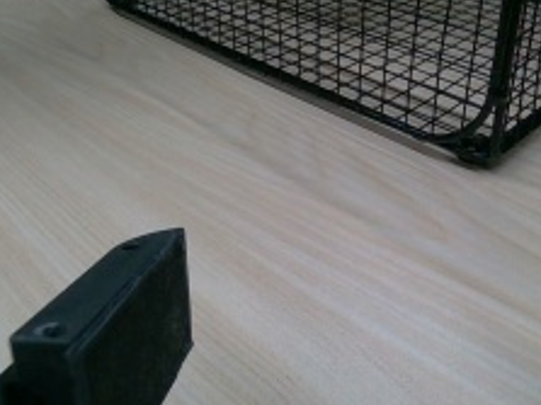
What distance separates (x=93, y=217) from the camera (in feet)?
0.689

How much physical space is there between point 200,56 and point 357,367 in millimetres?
231

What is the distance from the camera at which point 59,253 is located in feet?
0.641

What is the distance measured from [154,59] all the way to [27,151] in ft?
0.337

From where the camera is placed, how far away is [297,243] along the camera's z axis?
18.7cm

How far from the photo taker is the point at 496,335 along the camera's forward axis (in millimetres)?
146

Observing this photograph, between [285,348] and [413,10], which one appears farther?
[413,10]

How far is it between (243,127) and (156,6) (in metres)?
0.185

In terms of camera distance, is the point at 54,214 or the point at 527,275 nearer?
the point at 527,275

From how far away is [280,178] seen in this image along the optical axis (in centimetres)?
21.9

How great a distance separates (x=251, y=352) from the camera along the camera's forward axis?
152 millimetres

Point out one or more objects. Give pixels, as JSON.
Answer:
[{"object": "basket", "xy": [483, 86]}]

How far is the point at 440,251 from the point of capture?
0.579 ft

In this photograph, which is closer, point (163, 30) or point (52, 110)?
point (52, 110)

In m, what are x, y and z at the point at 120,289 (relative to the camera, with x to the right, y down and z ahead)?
(-0.019, 0.011, 0.072)

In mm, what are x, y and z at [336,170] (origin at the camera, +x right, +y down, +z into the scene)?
(28, -13, 219)

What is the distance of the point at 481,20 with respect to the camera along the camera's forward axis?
338 mm

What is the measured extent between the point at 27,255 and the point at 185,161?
0.235 feet
